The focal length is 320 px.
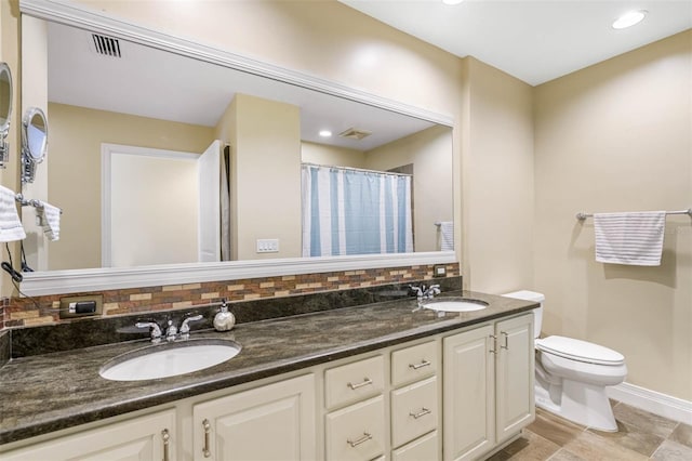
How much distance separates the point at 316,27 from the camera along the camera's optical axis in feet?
5.98

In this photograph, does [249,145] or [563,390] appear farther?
[563,390]

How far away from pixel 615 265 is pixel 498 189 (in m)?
1.04

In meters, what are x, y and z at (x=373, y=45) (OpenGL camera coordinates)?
(0.18, 1.17, -2.05)

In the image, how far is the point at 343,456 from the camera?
1210mm

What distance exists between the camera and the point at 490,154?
8.52 ft

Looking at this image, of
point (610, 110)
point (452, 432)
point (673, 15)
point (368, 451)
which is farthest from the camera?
point (610, 110)

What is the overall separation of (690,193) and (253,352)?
2.92m

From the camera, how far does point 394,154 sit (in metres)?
2.21

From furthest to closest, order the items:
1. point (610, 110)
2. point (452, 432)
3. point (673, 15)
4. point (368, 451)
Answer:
point (610, 110) → point (673, 15) → point (452, 432) → point (368, 451)

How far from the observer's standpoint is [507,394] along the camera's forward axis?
1.80 metres

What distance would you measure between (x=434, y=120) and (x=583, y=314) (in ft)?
6.66

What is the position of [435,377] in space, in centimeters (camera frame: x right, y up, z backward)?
(41, -68, -149)

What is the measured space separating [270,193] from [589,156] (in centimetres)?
261

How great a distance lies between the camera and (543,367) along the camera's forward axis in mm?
2365

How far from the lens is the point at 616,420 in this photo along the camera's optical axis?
222 centimetres

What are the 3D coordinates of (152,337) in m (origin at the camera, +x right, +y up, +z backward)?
(-0.77, -0.43, -1.28)

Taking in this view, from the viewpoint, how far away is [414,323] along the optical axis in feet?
5.03

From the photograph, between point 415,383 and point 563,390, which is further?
point 563,390

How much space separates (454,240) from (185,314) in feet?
6.11

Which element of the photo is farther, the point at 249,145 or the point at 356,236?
the point at 356,236

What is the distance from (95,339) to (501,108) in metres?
3.05

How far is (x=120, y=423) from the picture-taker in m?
0.84
